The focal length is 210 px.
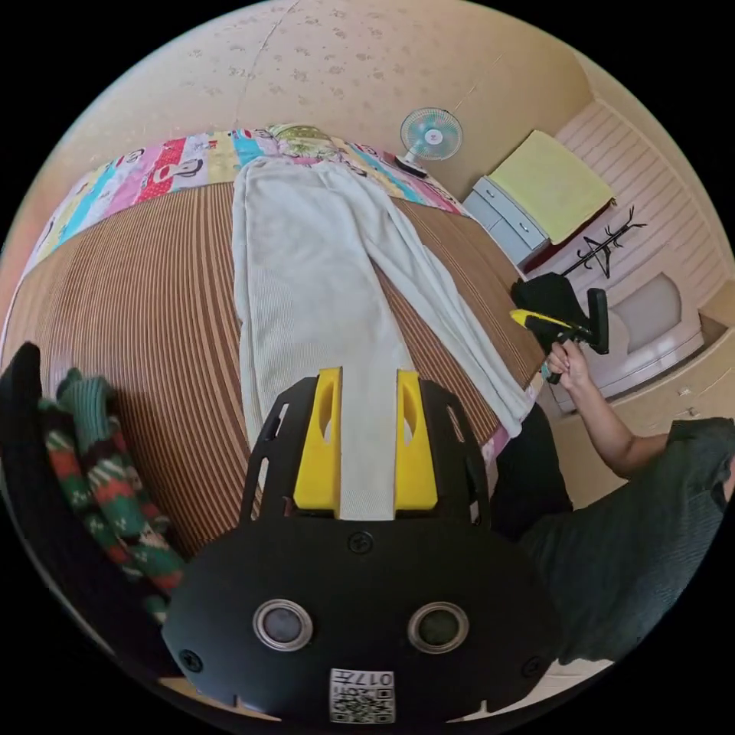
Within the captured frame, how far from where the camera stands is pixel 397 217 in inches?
26.65

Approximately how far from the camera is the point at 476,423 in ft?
1.59

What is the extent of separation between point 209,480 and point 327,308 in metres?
0.35

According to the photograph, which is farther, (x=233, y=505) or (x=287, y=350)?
(x=287, y=350)

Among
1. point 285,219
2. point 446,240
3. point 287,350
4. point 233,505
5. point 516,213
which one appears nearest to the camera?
point 233,505

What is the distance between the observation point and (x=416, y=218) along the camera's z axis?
32.98 inches

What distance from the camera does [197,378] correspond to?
27.7cm

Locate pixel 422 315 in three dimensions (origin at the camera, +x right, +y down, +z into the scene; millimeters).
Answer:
(132, -153, 551)

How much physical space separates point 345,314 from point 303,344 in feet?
0.36

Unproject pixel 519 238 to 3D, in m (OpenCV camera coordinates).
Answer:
(1.670, -1.534, 1.811)

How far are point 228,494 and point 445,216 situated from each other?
149.4cm

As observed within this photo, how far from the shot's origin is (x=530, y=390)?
27.75 inches

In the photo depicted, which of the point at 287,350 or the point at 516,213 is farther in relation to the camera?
the point at 516,213

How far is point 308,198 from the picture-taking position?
51.5 centimetres

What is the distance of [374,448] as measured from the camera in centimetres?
34.3

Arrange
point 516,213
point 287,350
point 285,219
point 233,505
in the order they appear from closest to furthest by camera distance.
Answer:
1. point 233,505
2. point 287,350
3. point 285,219
4. point 516,213

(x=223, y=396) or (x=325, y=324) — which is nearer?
(x=223, y=396)

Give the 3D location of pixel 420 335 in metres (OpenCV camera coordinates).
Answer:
(0.120, -0.095, 0.527)

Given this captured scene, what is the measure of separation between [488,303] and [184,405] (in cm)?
101.0

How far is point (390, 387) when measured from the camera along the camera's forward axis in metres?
0.40

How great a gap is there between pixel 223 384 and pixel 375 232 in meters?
0.59

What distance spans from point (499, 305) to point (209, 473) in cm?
111.0

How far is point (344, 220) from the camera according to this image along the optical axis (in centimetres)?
53.0
